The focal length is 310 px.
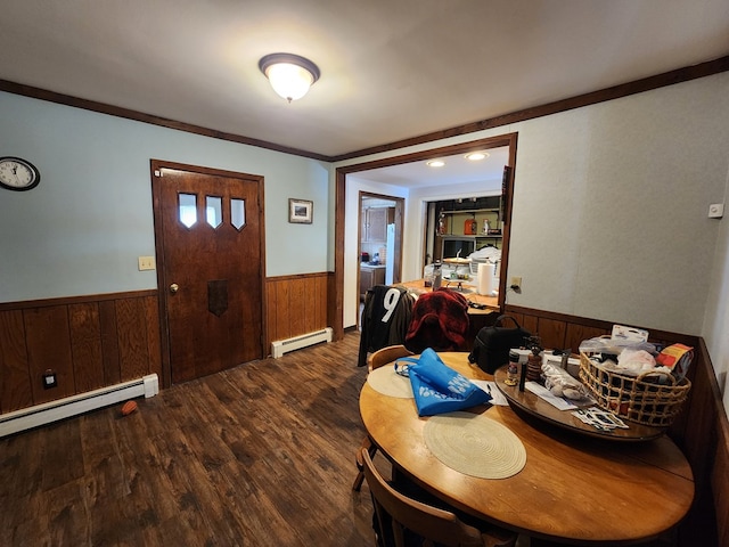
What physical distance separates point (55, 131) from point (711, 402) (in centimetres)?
393

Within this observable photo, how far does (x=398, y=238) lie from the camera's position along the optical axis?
545 cm

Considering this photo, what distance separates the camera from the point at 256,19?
4.53 feet

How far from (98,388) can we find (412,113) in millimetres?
3320

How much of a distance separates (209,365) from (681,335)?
3.65 meters

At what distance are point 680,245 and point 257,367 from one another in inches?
137

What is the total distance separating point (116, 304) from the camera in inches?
98.6

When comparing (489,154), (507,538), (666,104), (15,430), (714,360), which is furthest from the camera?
(489,154)

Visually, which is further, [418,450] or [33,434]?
[33,434]

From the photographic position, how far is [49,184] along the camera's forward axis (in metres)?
2.16

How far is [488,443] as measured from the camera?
1010mm

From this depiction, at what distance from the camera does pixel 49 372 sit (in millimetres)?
2248

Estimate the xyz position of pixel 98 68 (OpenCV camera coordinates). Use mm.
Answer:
(-1573, -1209, 1812)

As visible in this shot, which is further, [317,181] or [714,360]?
[317,181]

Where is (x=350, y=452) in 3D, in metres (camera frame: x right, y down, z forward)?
(-0.09, 1.18, 2.02)

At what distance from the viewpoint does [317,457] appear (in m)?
1.98

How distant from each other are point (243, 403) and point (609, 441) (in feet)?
8.08

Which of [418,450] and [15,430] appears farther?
[15,430]

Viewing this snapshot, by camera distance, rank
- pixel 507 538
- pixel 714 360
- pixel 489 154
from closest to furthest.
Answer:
pixel 507 538
pixel 714 360
pixel 489 154

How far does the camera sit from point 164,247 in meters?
2.69

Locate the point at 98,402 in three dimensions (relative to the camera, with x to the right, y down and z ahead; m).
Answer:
(-2.11, 1.03, 2.43)

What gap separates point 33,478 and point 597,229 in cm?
372

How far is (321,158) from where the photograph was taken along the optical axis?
12.3 ft
